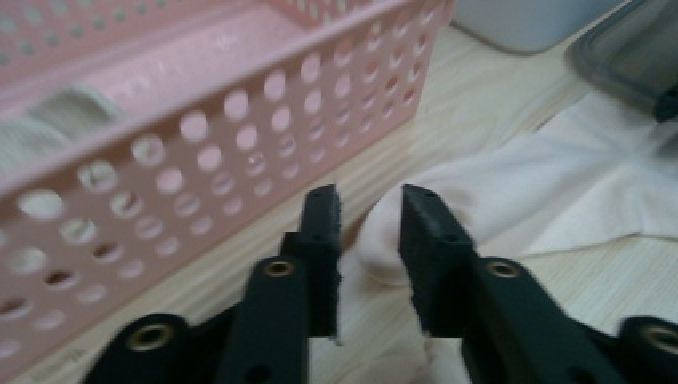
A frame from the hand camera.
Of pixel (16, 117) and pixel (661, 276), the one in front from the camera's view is pixel (661, 276).
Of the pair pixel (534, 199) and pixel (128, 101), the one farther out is pixel (128, 101).
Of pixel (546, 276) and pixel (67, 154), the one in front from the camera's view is pixel (67, 154).
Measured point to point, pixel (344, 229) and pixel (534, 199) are 9.4 cm apart.
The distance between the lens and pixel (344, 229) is 16.6 cm.
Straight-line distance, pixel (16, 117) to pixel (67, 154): 12.5 cm.
